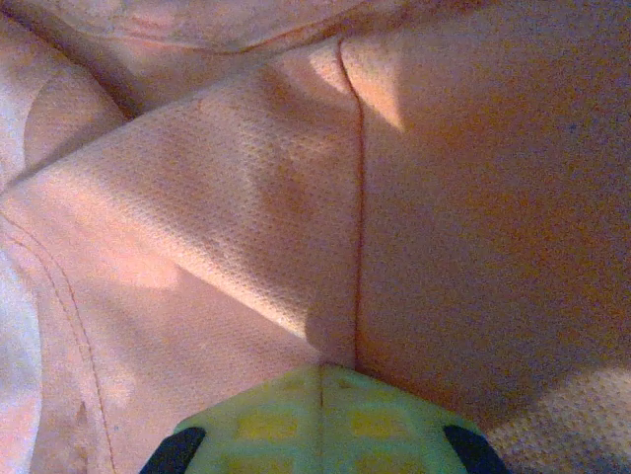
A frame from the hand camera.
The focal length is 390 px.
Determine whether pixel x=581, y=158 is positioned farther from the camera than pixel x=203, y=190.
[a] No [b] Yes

[a]

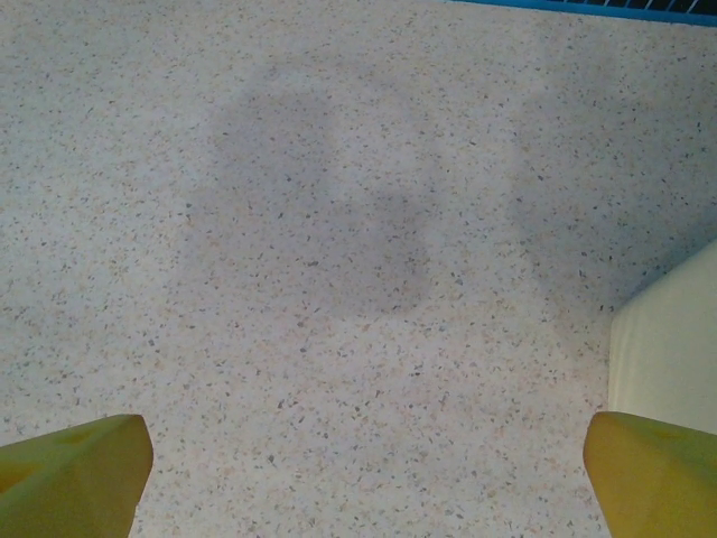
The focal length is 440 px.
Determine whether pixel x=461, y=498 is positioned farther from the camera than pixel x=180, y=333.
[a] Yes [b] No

[b]

